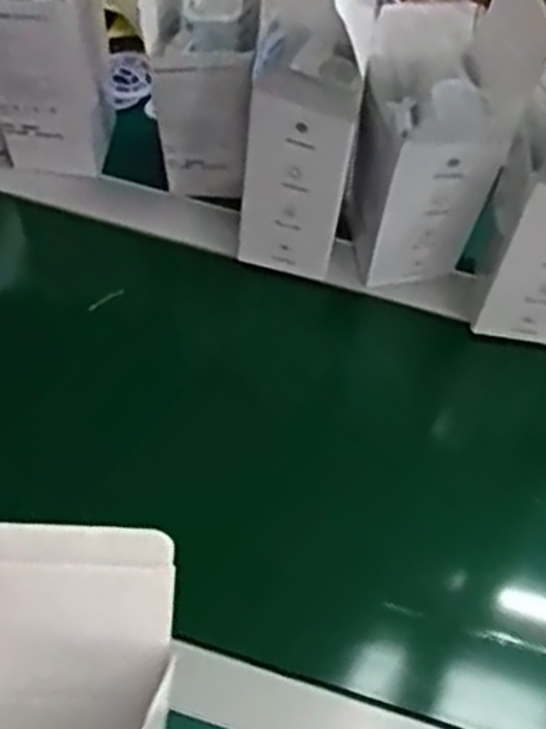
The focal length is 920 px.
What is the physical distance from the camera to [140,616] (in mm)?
323

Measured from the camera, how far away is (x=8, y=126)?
73.7cm

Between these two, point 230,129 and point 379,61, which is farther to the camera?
point 230,129

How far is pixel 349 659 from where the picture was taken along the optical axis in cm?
131.4

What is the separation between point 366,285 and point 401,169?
0.442 feet

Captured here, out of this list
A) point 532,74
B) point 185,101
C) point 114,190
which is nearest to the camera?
point 532,74

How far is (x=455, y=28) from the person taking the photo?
605 millimetres

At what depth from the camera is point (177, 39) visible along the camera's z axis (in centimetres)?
64.4

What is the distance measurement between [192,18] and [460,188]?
0.692ft

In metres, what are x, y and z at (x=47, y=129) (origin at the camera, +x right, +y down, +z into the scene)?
(-0.173, -0.178, 0.731)

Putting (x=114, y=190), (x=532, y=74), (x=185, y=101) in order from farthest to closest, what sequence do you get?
(x=114, y=190), (x=185, y=101), (x=532, y=74)

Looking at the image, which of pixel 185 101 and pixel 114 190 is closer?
pixel 185 101

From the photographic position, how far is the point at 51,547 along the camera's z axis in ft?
0.983

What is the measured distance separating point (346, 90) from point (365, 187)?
11.4cm

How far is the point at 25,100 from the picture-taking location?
27.98 inches

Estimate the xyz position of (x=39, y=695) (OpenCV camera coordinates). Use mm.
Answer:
(-87, 124, 333)

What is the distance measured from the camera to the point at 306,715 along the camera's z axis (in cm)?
111.3

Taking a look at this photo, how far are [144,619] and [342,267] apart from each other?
0.454 metres

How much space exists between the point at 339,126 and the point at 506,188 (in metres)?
0.163

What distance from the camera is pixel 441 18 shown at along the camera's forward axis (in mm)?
606

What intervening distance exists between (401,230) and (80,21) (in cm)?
26.9

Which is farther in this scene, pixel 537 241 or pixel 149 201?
pixel 149 201

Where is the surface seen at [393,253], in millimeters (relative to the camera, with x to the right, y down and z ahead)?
(88, -79, 692)
